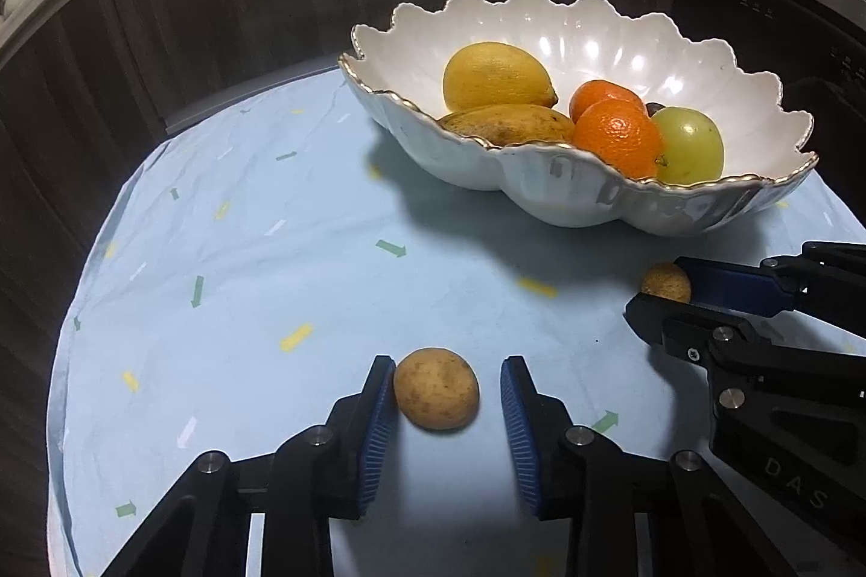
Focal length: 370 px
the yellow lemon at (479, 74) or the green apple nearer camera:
The green apple.
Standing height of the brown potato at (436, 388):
0.02 m.
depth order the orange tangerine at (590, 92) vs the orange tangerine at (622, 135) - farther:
The orange tangerine at (590, 92).
